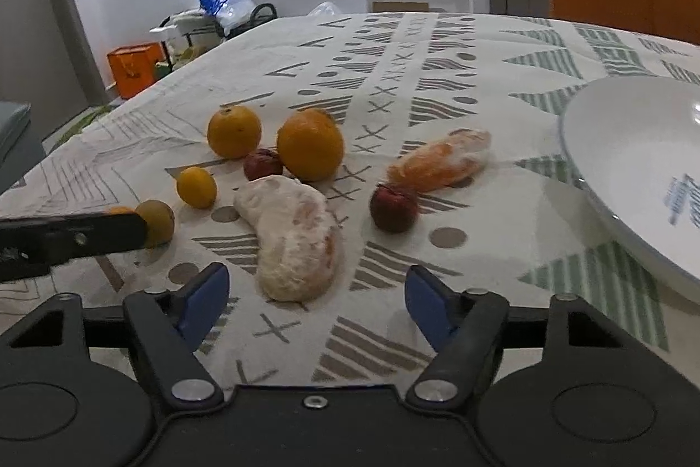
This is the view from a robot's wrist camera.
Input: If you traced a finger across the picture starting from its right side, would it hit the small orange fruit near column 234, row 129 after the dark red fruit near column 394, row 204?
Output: Yes
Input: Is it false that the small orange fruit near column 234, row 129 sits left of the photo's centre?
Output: No
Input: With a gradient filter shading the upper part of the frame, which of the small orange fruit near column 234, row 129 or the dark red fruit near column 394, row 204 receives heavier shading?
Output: The small orange fruit
